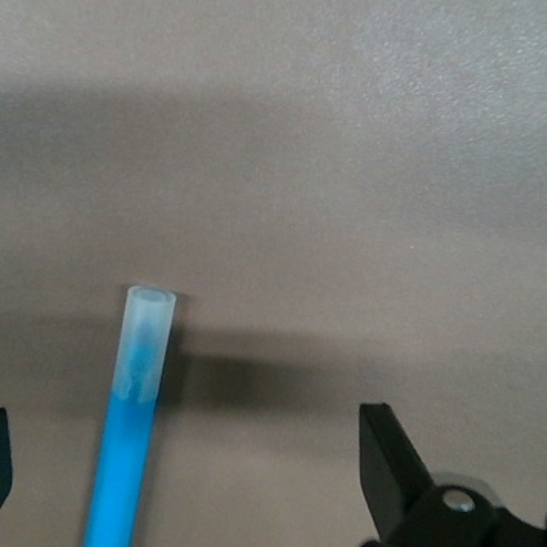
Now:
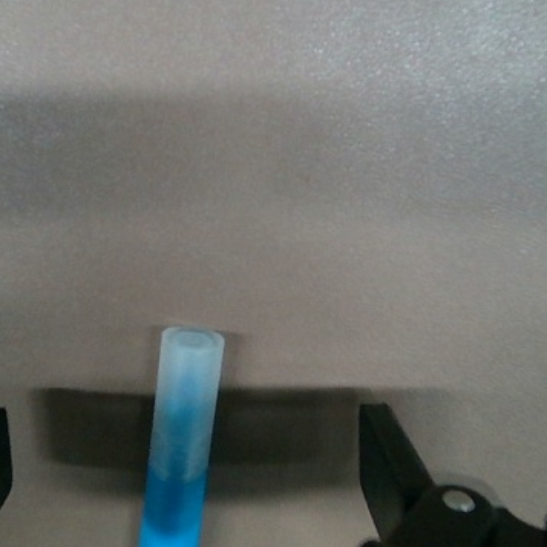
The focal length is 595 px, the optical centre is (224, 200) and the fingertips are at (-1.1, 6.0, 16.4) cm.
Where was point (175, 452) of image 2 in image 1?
[132, 381]
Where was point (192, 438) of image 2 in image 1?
[146, 371]
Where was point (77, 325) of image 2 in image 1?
[64, 279]
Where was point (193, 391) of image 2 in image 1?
[149, 334]
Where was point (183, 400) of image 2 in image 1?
[140, 342]
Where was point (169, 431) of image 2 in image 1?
[128, 365]
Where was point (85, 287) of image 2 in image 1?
[72, 250]
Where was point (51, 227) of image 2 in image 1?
[49, 201]
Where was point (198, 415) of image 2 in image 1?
[152, 354]
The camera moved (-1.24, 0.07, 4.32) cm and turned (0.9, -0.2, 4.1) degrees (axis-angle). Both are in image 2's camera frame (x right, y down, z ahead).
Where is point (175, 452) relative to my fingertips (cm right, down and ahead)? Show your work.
Same point in image 1: (132, 381)
Lens distortion: small
With the camera's turn undone = (132, 381) rotated by (-0.9, 0.2, -4.1) degrees = (147, 397)
Disparity in y = 397 - 452 = -55 px
Pixels from centre = 397 - 200 = 197 px
Depth = (focal length × move down - pixels from centre × move ahead) / disparity = (595 × 0.07 - 197 × 4.32) / (-55) = (41.65 - 851.04) / (-55) = -809.39 / (-55) = 14.7 cm
Right of the camera = (x - centre x) × depth / focal length = (175 - 224) × 14.7 / 595 = -1.2 cm
Down from the camera = (y - centre y) × depth / focal length = (452 - 200) × 14.7 / 595 = 6.2 cm
Offset = (right, down, depth) - fingertips = (-1.2, 6.2, 14.7) - (-1.1, 6.0, 16.4) = (-0.1, 0.2, -1.7) cm
Between the fingers? yes
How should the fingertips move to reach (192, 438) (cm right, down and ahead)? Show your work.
Same point in image 1: (146, 371)
Lens distortion: small
With the camera's turn undone = (146, 371) rotated by (-0.9, 0.2, -4.1) degrees = (161, 386)
Disparity in y = 386 - 438 = -52 px
Pixels from centre = 386 - 200 = 186 px
Depth = (focal length × move down - pixels from centre × move ahead) / disparity = (595 × 0.07 - 186 × 4.32) / (-52) = (41.65 - 803.52) / (-52) = -761.87 / (-52) = 14.7 cm
Right of the camera = (x - centre x) × depth / focal length = (192 - 224) × 14.7 / 595 = -0.8 cm
Down from the camera = (y - centre y) × depth / focal length = (438 - 200) × 14.7 / 595 = 5.9 cm
Offset = (right, down, depth) - fingertips = (-0.8, 5.9, 14.7) - (-1.1, 6.0, 16.4) = (0.3, -0.1, -1.7) cm
Between the fingers? yes
